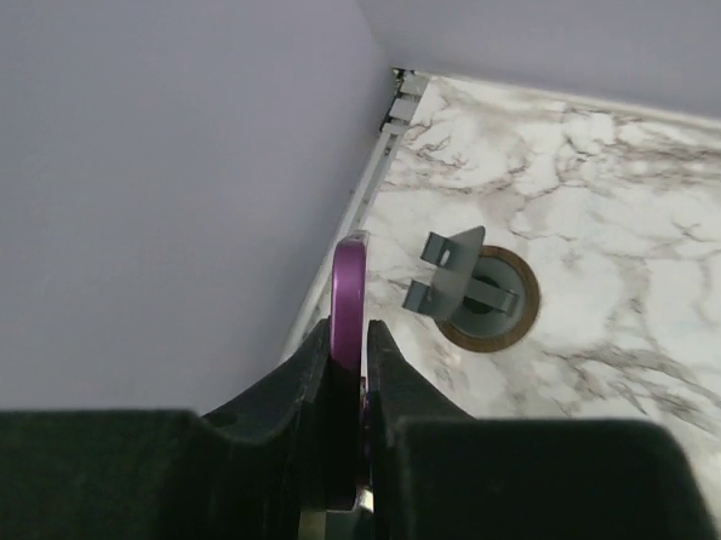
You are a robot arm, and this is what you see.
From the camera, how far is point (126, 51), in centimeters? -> The depth is 26.9 centimeters.
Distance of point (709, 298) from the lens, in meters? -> Depth: 0.348 meters.
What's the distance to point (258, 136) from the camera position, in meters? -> I'd say 0.380 meters.
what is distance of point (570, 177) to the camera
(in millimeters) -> Roughly 407 millimeters.
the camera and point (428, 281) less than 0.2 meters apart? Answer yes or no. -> no
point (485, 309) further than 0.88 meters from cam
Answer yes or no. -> no
